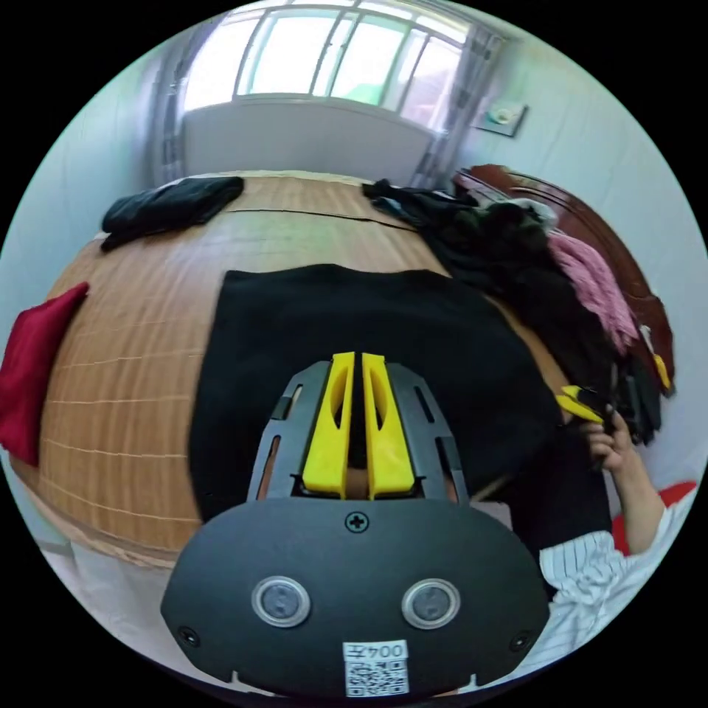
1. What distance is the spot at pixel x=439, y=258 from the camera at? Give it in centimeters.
~56.8 cm
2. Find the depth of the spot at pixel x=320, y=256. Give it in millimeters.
~415 mm
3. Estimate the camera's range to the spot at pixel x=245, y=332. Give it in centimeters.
~23.1 cm
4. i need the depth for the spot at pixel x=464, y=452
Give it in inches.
~8.9 in
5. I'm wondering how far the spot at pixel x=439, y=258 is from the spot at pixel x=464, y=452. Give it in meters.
~0.559 m
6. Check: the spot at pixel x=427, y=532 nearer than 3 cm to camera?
no
